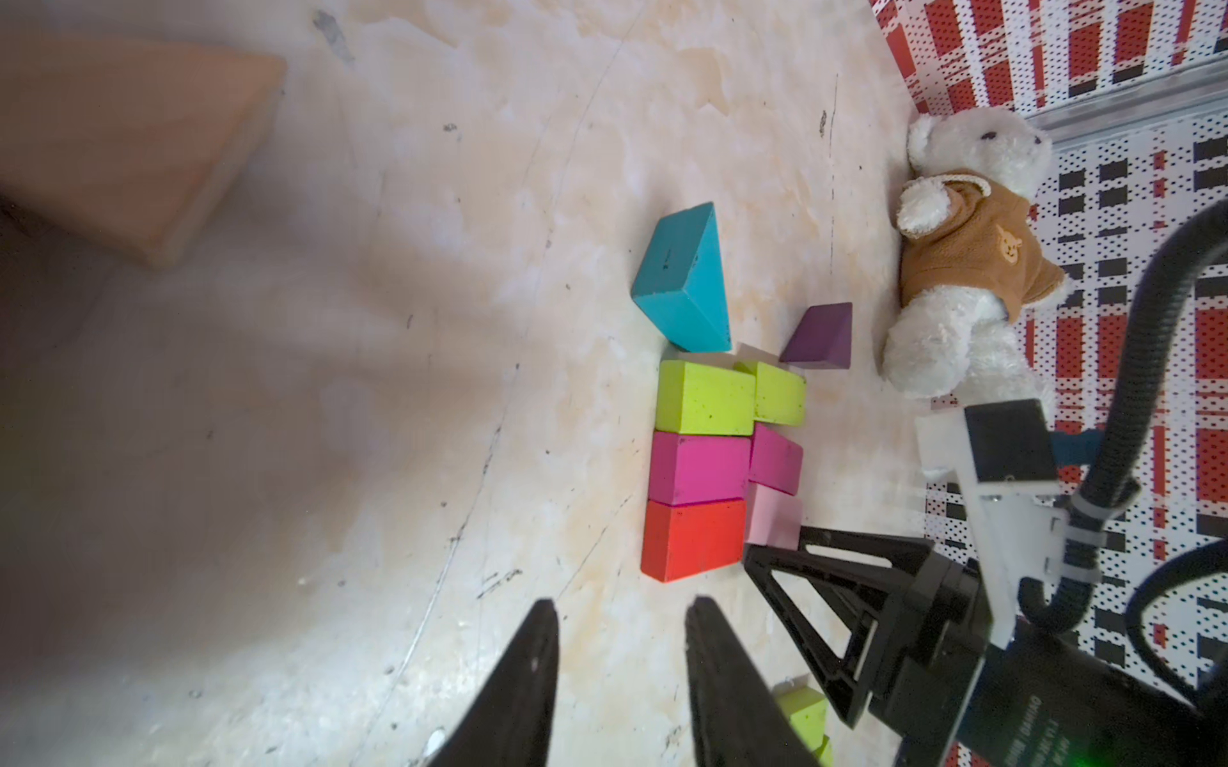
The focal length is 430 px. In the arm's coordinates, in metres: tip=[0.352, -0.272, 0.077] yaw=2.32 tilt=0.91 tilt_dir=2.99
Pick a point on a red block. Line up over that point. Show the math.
Red block: pixel (692, 536)
Where the gripper would land: (484, 553)
Gap right in the picture ≈ 0.090 m
Gap up in the picture ≈ -0.011 m, after correcting for the viewing angle (in raw pixels, the point is above the landing spot)
Picture right, in the arm's axes = (cos(yaw), sin(yaw)) = (cos(2.32), sin(2.32)) = (-0.681, 0.732)
Picture up, in the arm's axes = (-sin(yaw), cos(yaw)) = (-0.732, -0.681)
Move = gap right × picture right + gap up × picture up = 0.090 × (-0.681, 0.732) + (-0.011) × (-0.732, -0.681) = (-0.053, 0.073) m
Target = tip + move = (0.352, -0.272) + (-0.053, 0.073) = (0.299, -0.199) m
Distance to move = √((-0.053)² + 0.073²) = 0.090 m
Lined up to begin with (within 0.02 m)? 0.090 ≥ 0.02, so no
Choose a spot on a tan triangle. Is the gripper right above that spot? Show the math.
Tan triangle: pixel (134, 123)
Where the gripper would land: (484, 553)
Gap right in the picture ≈ -0.076 m
Gap up in the picture ≈ 0.087 m
Picture right, in the arm's axes = (cos(yaw), sin(yaw)) = (cos(2.32), sin(2.32)) = (-0.681, 0.732)
Picture up, in the arm's axes = (-sin(yaw), cos(yaw)) = (-0.732, -0.681)
Move = gap right × picture right + gap up × picture up = -0.076 × (-0.681, 0.732) + 0.087 × (-0.732, -0.681) = (-0.012, -0.115) m
Target = tip + move = (0.352, -0.272) + (-0.012, -0.115) = (0.340, -0.387) m
Distance to move = √((-0.012)² + (-0.115)²) = 0.116 m
Lined up (within 0.02 m)? 0.116 ≥ 0.02, so no
